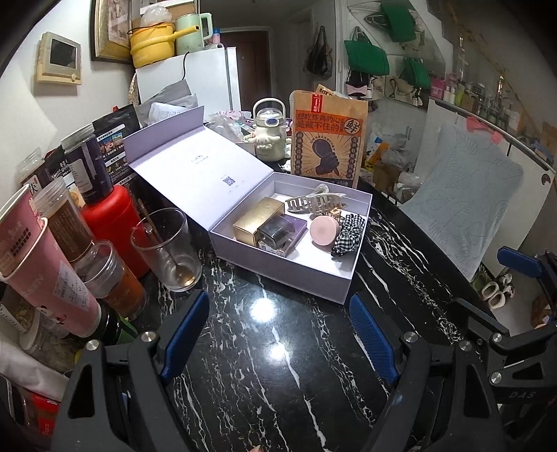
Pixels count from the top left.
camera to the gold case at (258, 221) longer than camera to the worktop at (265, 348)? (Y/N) Y
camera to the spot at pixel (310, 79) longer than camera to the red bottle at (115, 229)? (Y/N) Y
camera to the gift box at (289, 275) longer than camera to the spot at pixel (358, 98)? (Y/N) N
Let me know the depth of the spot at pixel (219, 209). The camera is 13.8 in from the spot at pixel (219, 209).
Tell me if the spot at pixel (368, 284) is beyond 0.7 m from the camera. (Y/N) N
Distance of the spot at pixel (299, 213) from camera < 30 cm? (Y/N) N
